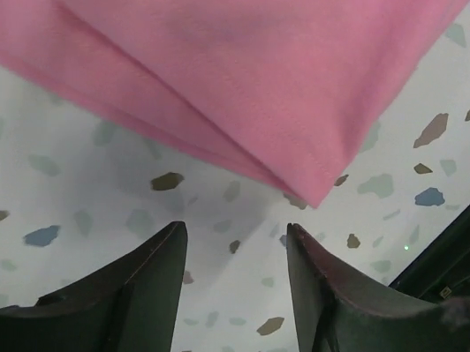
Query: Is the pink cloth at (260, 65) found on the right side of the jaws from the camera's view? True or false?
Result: True.
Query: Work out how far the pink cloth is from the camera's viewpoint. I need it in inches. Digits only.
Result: 5.2
